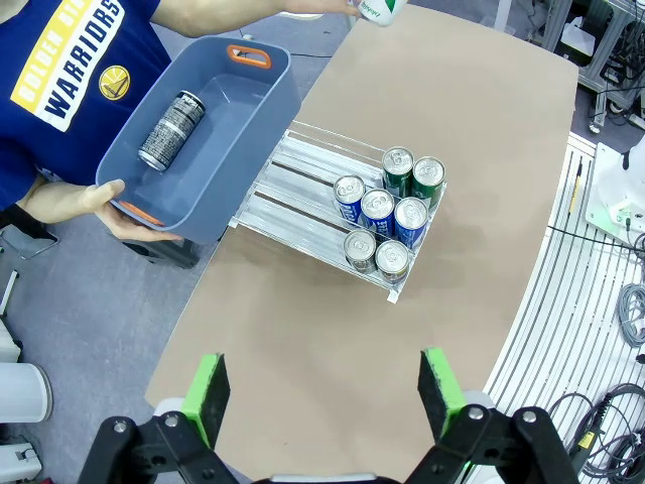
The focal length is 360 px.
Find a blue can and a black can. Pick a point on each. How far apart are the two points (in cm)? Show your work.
Blue can: at (377, 206), depth: about 55.1 cm
Black can: at (162, 145), depth: about 52.0 cm
Gap in the image plane: about 34.9 cm
Depth gap = 55.1 - 52.0 = 3.1 cm
Total distance = sqrt(gap in the image plane^2 + depth gap^2) = sqrt(34.9^2 + 3.1^2) = 35.0 cm
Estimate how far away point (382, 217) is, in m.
0.545
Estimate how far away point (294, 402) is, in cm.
63.4
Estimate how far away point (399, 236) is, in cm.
59.1
